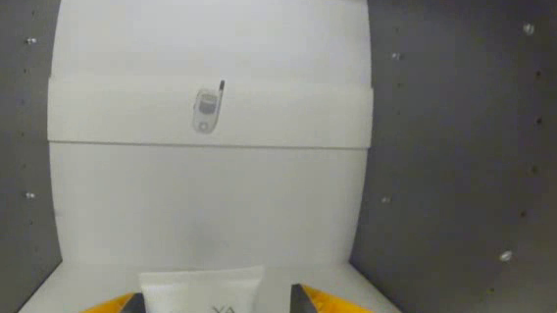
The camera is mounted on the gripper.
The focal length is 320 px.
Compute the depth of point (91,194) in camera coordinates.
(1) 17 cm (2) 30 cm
2
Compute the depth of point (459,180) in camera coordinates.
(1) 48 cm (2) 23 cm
2
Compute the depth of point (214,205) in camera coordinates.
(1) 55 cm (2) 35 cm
2
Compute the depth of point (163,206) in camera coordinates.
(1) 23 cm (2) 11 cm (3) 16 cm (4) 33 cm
4
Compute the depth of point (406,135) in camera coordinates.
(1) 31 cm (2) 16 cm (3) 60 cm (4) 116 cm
1
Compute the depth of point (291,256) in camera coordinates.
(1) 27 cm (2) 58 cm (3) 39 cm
3
